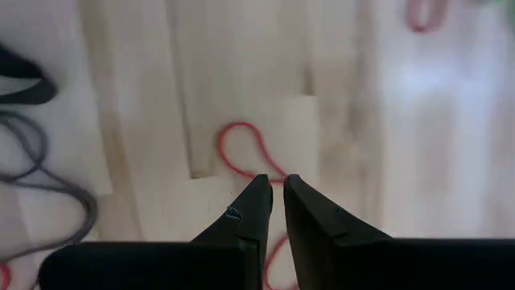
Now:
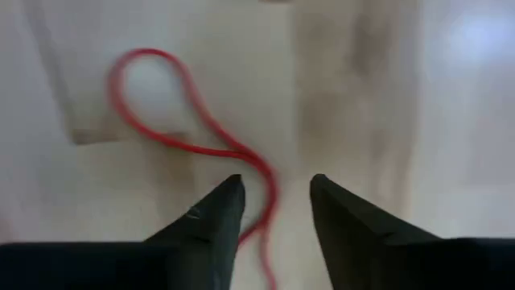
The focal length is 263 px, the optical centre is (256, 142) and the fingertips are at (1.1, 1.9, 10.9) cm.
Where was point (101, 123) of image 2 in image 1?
[207, 165]
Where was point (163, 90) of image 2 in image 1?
[247, 145]
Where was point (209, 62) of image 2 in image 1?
[273, 129]
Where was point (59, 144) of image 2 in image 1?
[183, 179]
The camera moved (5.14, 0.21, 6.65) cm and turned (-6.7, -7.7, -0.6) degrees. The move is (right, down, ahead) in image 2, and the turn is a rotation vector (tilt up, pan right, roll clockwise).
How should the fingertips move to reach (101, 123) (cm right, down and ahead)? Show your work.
Match in image 1: (207, 165)
Lens distortion: small
Corrected for the turn = (207, 165) rotated by (6.7, 7.7, 0.6) degrees = (243, 134)
Parallax in x = 243 − 101 = 142 px
Pixels from centre = 243 − 256 = -13 px
Depth = (focal length × move right − pixels from centre × move ahead) ÷ parallax = (263 × 5.14 − (-13) × 6.65) ÷ 142 = (1351.82 − (-86.45)) ÷ 142 = 1438.27 ÷ 142 = 10.1 cm
Right of the camera = (x − centre x) × depth ÷ focal length = (101 − 256) × 10.1 ÷ 263 = -6.0 cm
Down from the camera = (y − centre y) × depth ÷ focal length = (123 − 142) × 10.1 ÷ 263 = -0.7 cm
Offset = (right, down, depth) − fingertips = (-6.0, -0.7, 10.1) − (1.1, 1.9, 10.9) = (-7.1, -2.6, -0.8) cm
Between the fingers? no
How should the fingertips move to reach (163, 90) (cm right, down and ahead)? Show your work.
Match in image 1: (247, 145)
Lens distortion: small
Corrected for the turn = (247, 145) rotated by (6.7, 7.7, 0.6) degrees = (283, 114)
Parallax in x = 283 − 163 = 120 px
Pixels from centre = 283 − 256 = 27 px
Depth = (focal length × move right − pixels from centre × move ahead) ÷ parallax = (263 × 5.14 − 27 × 6.65) ÷ 120 = (1351.82 − 179.55) ÷ 120 = 1172.27 ÷ 120 = 9.8 cm
Right of the camera = (x − centre x) × depth ÷ focal length = (163 − 256) × 9.8 ÷ 263 = -3.5 cm
Down from the camera = (y − centre y) × depth ÷ focal length = (90 − 142) × 9.8 ÷ 263 = -1.9 cm
Offset = (right, down, depth) − fingertips = (-3.5, -1.9, 9.8) − (1.1, 1.9, 10.9) = (-4.6, -3.8, -1.1) cm
Between the fingers? no
